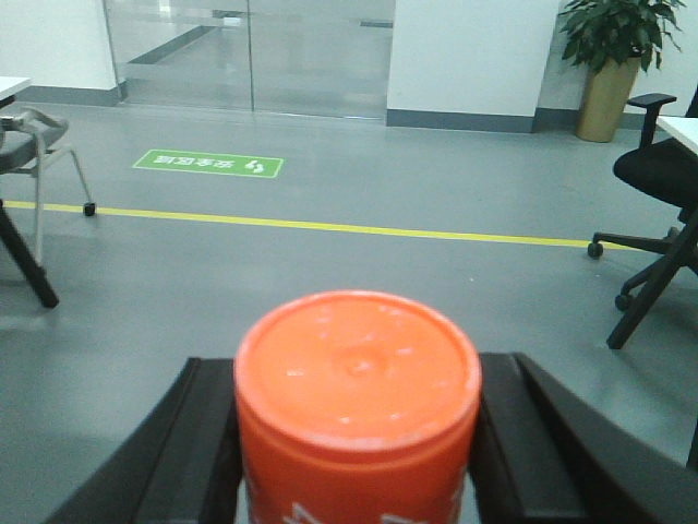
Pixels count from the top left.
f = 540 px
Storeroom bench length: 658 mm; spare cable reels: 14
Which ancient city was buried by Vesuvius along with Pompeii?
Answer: Herculaneum
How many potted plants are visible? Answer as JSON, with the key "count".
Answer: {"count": 1}
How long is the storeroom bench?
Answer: 658 mm
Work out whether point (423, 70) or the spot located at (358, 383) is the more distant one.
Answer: Point (423, 70).
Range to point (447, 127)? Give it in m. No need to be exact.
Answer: 3.6m.
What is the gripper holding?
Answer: It is holding a round object with a smooth orange-red top.
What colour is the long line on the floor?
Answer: Yellow
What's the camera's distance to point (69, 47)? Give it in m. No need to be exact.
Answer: 3.5m.
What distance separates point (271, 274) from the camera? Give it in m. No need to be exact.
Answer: 2.0m.
